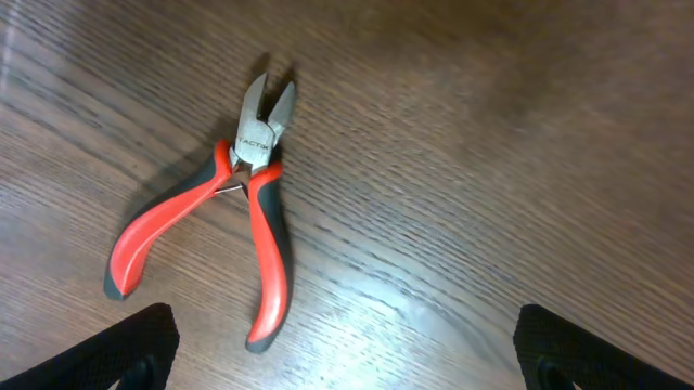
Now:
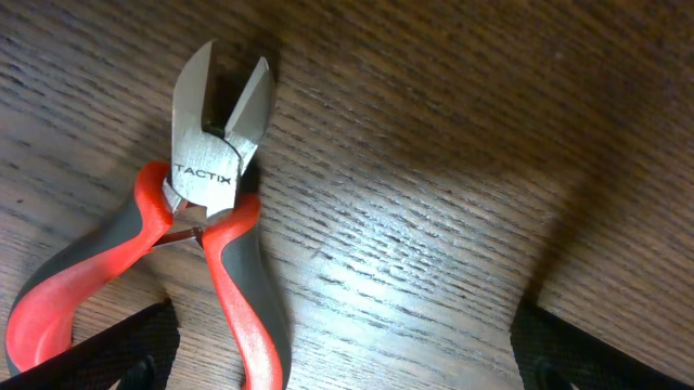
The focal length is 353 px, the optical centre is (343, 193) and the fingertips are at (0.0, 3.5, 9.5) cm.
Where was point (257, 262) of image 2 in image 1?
[277, 206]
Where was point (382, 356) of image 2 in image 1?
[358, 296]
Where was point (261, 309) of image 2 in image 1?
[278, 239]
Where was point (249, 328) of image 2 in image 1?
[269, 251]
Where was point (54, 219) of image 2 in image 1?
[153, 179]
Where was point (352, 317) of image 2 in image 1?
[336, 260]
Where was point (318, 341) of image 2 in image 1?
[313, 281]
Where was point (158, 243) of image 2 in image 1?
[219, 189]
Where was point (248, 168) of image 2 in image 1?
[277, 144]
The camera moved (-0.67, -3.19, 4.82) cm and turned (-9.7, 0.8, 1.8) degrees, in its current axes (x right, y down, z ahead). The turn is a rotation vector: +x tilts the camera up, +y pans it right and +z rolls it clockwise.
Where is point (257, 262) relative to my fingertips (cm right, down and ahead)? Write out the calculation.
In image 1: (277, 206)
Lens distortion: small
Corrected for the turn = (277, 206) rotated by (9.7, -0.8, -1.8) degrees = (271, 148)
Shift in y = 148 - 262 = -114 px
Pixels from centre = 148 - 193 = -45 px
Depth = (focal length * move down - pixels from centre * move ahead) / shift = (353 * (-3.19) - (-45) * 4.82) / (-114) = (-1126.07 - (-216.9)) / (-114) = -909.17 / (-114) = 8.0 cm
Right of the camera = (x - centre x) * depth / focal length = (257 - 343) * 8.0 / 353 = -1.9 cm
Down from the camera = (y - centre y) * depth / focal length = (262 - 193) * 8.0 / 353 = 1.6 cm
From the fingertips = (right, down, depth) - fingertips = (-1.9, 1.6, 8.0) - (0.0, 3.5, 9.5) = (-1.9, -1.9, -1.5) cm
Between the fingers? no
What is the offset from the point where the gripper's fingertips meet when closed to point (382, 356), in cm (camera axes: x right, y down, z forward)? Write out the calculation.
In image 1: (358, 296)
Lens distortion: small
Corrected for the turn = (358, 296) rotated by (9.7, -0.8, -1.8) degrees = (355, 233)
Shift in y = 233 - 356 = -123 px
Pixels from centre = 233 - 193 = 40 px
Depth = (focal length * move down - pixels from centre * move ahead) / shift = (353 * (-3.19) - 40 * 4.82) / (-123) = (-1126.07 - 192.8) / (-123) = -1318.87 / (-123) = 10.7 cm
Right of the camera = (x - centre x) * depth / focal length = (382 - 343) * 10.7 / 353 = 1.2 cm
Down from the camera = (y - centre y) * depth / focal length = (356 - 193) * 10.7 / 353 = 4.9 cm
From the fingertips = (right, down, depth) - fingertips = (1.2, 4.9, 10.7) - (0.0, 3.5, 9.5) = (1.2, 1.4, 1.2) cm
Between the fingers? no
